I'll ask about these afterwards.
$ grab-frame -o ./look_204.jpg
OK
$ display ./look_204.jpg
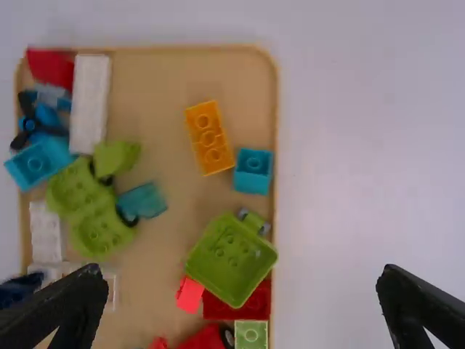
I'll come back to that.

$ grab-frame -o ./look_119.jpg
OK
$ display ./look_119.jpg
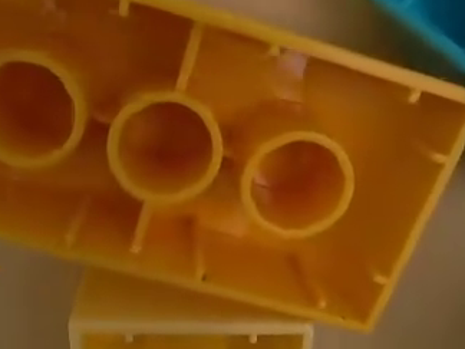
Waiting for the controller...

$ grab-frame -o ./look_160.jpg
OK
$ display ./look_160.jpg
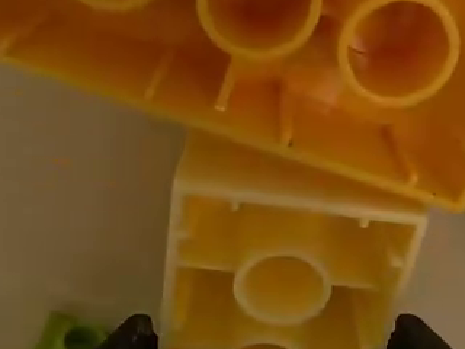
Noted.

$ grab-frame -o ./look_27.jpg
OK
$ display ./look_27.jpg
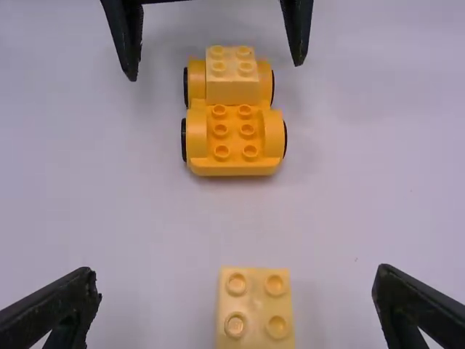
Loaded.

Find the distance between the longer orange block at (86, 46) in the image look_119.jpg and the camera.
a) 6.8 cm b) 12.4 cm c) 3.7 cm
a)

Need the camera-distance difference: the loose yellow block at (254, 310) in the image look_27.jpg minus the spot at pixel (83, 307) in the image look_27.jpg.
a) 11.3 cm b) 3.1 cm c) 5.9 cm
b)

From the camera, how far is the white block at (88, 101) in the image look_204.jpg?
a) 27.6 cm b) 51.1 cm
a)

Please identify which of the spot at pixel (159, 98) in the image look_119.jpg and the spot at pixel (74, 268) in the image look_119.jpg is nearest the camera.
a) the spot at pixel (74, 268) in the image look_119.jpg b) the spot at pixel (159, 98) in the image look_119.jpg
b)

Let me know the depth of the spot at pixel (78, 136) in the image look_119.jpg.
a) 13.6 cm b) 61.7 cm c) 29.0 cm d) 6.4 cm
d)

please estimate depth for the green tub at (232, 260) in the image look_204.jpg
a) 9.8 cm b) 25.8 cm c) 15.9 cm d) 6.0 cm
b)

